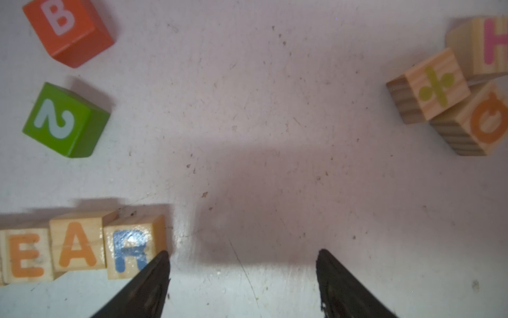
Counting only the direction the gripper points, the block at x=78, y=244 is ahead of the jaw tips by 0.9 centimetres.
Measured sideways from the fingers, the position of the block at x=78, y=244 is 10.0 centimetres to the left.
